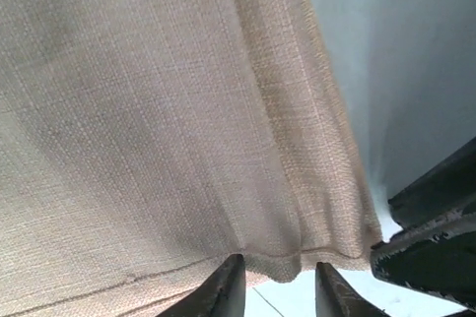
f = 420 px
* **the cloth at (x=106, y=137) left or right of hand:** Left.
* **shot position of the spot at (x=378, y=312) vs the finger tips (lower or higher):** Lower.
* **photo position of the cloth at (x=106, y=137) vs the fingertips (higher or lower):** Higher.
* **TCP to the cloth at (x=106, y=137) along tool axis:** 19mm.
